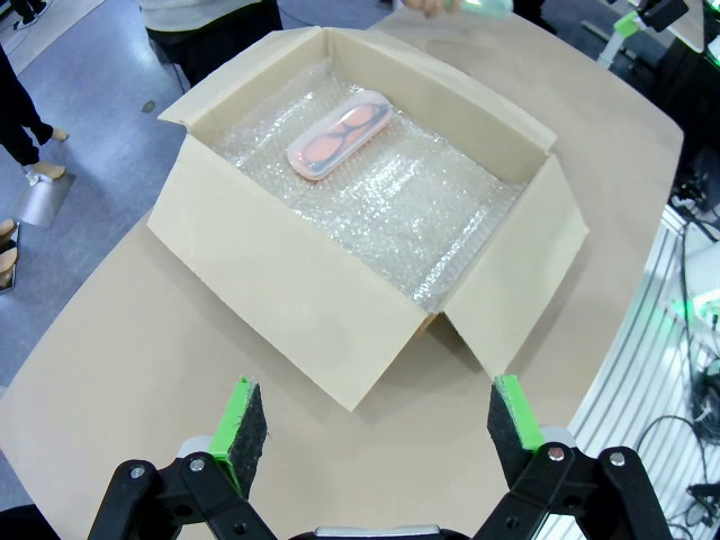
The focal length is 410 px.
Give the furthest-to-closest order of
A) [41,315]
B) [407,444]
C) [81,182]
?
1. [81,182]
2. [41,315]
3. [407,444]

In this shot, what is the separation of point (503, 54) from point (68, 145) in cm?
200.2

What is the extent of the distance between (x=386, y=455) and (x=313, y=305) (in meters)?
0.181

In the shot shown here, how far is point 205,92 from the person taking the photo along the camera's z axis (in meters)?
0.477

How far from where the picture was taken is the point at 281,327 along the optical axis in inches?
16.27

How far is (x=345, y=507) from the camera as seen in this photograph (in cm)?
39.0

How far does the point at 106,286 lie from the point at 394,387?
15.27 inches

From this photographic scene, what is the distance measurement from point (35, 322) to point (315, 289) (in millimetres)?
1579

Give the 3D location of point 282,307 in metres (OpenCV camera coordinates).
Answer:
(-0.078, 0.032, 0.410)

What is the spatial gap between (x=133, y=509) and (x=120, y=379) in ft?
1.426

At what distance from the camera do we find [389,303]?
1.216 feet

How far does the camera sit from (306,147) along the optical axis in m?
0.516

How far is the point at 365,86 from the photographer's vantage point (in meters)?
0.560

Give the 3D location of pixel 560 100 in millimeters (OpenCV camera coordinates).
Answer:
(347, -303, 601)

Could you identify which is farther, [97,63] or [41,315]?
[97,63]

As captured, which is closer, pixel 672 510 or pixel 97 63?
pixel 672 510

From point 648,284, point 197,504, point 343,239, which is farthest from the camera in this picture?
point 648,284

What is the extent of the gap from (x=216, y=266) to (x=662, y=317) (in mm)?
761

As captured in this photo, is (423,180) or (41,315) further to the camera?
(41,315)

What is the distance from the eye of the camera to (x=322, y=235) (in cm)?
38.9

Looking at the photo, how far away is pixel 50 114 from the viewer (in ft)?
5.529

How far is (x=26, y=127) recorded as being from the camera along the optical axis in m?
1.536

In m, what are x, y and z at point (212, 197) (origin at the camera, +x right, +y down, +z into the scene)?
(-0.164, -0.087, 0.426)
